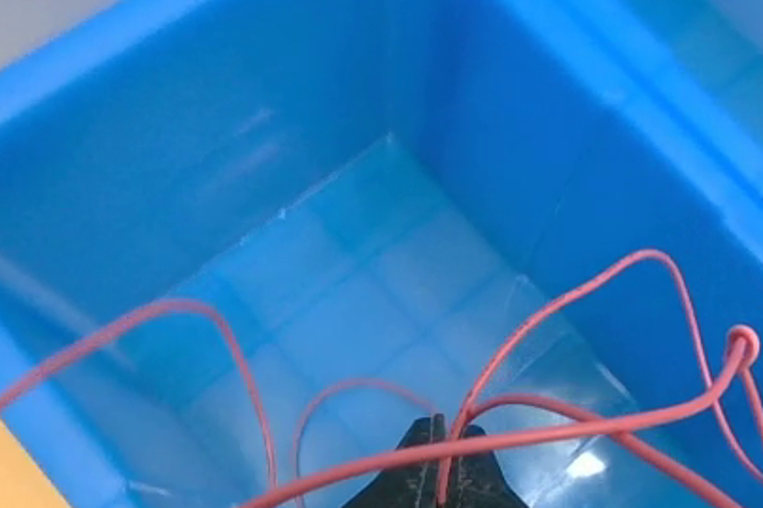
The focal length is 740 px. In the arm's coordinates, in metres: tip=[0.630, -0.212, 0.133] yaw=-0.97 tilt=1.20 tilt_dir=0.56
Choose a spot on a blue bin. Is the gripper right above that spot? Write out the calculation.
Blue bin: at (388, 121)
Spot straight below the gripper: (428, 498)
Offset right in the picture ≈ -0.017 m
Offset up in the picture ≈ 0.132 m
Picture right, in the arm's axes = (cos(yaw), sin(yaw)) = (cos(-0.97), sin(-0.97)) = (0.565, -0.825)
Picture up, in the arm's axes = (-sin(yaw), cos(yaw)) = (0.825, 0.565)
Move = offset right × picture right + offset up × picture up = -0.017 × (0.565, -0.825) + 0.132 × (0.825, 0.565) = (0.099, 0.089) m
Goal = tip + move = (0.630, -0.212) + (0.099, 0.089) = (0.729, -0.123) m
Distance to move = √(0.099² + 0.089²) = 0.133 m
Lined up (within 0.02 m)? 0.133 ≥ 0.02, so no
